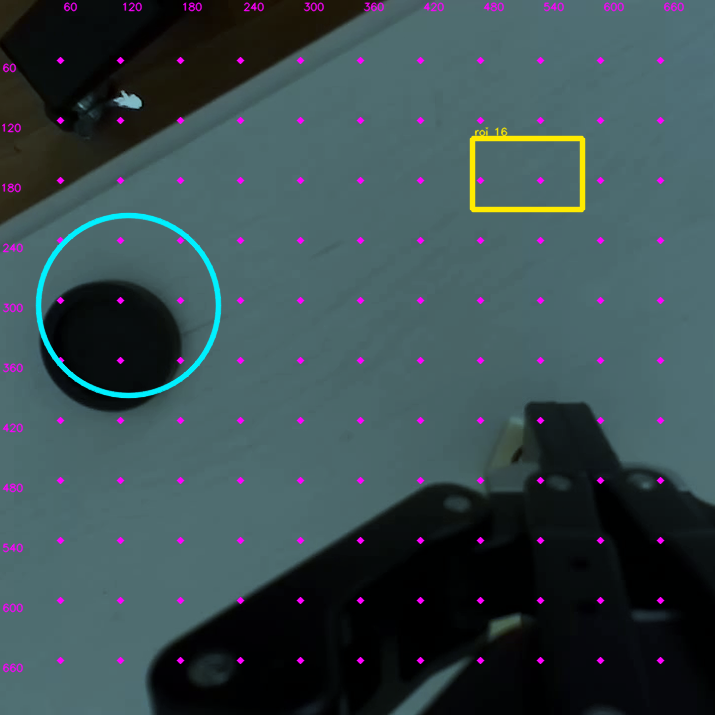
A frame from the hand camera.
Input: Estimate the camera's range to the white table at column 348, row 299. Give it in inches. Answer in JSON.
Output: {"estimate_in": 7}
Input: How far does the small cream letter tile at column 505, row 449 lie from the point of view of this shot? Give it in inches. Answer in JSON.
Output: {"estimate_in": 7}
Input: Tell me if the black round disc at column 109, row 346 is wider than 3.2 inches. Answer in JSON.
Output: {"estimate": false}
